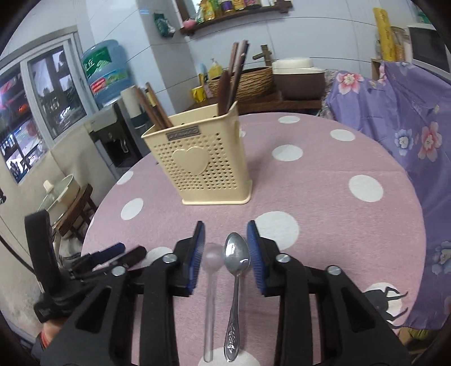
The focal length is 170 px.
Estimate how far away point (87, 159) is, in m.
0.846
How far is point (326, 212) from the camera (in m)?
0.226
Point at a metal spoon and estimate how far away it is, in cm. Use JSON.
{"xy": [236, 270], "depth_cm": 18.1}
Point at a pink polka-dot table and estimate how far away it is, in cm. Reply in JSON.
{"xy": [324, 220], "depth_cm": 21.8}
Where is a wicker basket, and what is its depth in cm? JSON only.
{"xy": [245, 82], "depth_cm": 70.2}
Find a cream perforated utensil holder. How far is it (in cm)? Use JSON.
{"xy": [201, 166], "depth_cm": 25.1}
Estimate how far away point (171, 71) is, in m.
0.874
